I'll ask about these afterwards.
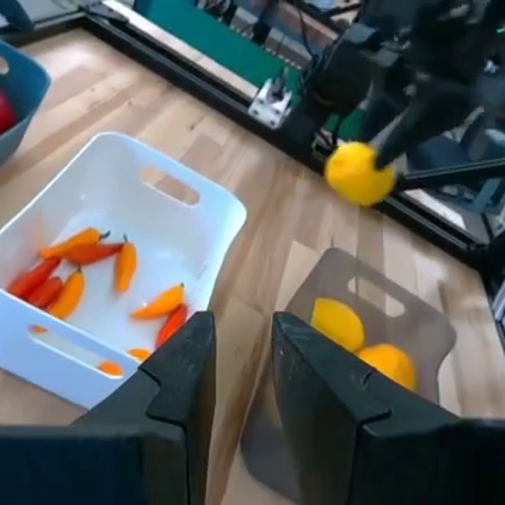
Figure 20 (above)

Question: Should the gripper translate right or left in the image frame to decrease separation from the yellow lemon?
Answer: Right.

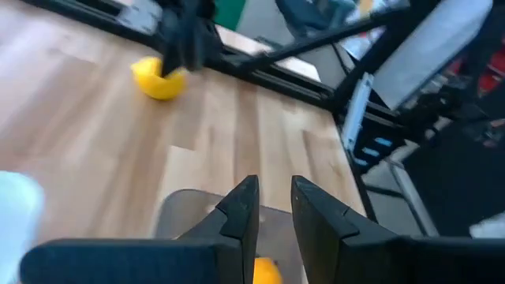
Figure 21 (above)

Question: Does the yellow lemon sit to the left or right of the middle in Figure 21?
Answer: Left.

